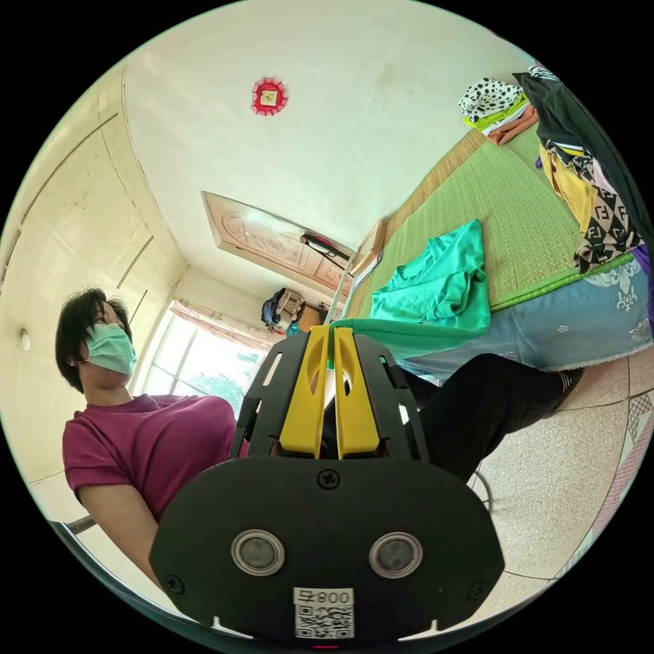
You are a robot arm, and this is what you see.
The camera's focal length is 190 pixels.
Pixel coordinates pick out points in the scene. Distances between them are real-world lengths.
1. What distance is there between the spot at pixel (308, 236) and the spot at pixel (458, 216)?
That's roughly 4.8 feet.
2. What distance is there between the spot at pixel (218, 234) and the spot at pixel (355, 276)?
That's roughly 6.8 feet.
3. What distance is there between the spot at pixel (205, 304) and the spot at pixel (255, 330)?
That's roughly 3.8 feet.
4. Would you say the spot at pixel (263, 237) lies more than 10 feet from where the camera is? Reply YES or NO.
NO
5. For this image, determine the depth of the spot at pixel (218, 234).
I'd say 7.2 feet.
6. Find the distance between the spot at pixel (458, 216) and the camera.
The spot at pixel (458, 216) sits about 1.7 feet away.
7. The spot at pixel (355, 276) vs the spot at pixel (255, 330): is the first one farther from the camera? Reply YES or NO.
NO
